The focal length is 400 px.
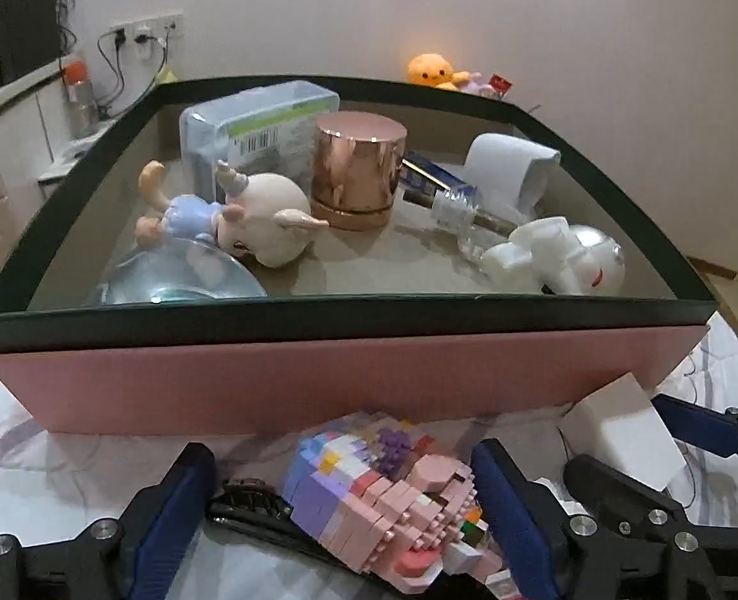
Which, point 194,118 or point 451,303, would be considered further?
point 194,118

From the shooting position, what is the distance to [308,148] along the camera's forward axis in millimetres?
204

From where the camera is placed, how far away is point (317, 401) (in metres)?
0.111

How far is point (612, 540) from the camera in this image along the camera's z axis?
0.200 feet

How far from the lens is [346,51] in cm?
106.5

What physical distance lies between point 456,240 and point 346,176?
2.74 inches

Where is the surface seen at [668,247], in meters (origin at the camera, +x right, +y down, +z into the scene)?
(0.151, -0.031, 0.157)

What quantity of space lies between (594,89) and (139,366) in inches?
66.16

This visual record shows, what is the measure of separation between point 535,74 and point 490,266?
1.390 metres

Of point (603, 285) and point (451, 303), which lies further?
point (603, 285)

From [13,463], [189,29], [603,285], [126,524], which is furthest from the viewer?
[189,29]

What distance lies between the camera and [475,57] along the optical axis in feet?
3.656

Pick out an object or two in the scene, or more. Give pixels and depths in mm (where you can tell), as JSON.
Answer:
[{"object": "pig doll", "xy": [256, 218], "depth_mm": 146}, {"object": "copper cup", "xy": [359, 170], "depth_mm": 183}, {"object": "clear plastic case", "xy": [252, 125]}, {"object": "pink box", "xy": [336, 379], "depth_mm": 105}, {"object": "black hair clip", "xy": [323, 553]}]

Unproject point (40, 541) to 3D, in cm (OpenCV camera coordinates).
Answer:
(-10.3, 7.3, 7.4)

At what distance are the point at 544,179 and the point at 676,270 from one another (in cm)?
10.5

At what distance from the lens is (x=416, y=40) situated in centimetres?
106.2

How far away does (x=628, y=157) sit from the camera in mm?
1410

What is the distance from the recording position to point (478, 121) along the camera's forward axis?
28.7 cm
